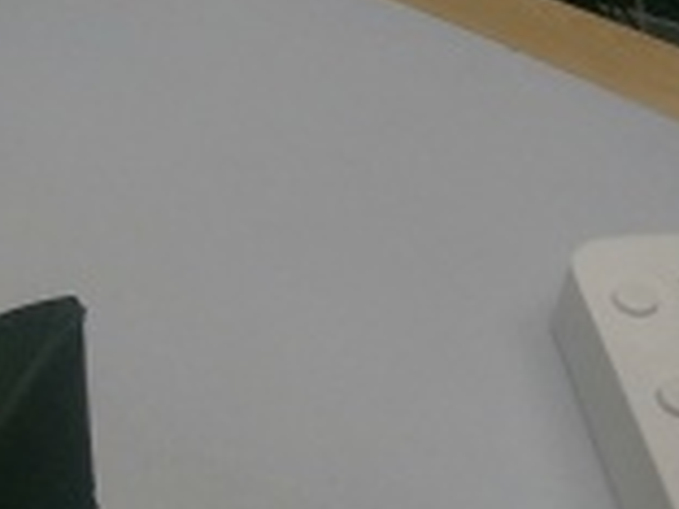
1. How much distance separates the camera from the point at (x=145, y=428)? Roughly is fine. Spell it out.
thirty centimetres
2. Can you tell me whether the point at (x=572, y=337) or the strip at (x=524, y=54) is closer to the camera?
the point at (x=572, y=337)
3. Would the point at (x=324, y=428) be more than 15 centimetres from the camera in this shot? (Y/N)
Y
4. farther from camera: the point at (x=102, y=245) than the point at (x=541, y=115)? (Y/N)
N
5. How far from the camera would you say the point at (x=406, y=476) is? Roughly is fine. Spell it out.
twenty-nine centimetres
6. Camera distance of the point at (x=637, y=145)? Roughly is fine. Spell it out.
forty-three centimetres
